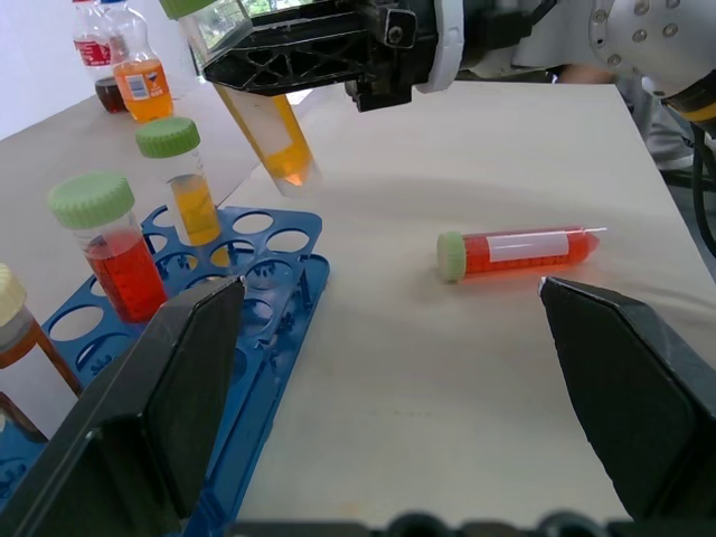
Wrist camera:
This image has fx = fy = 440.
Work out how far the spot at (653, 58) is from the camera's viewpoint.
21.6 centimetres
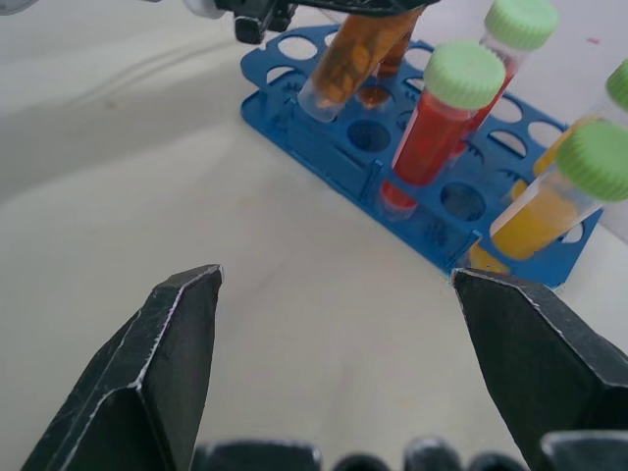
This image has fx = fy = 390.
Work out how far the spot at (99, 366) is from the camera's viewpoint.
6.0 centimetres
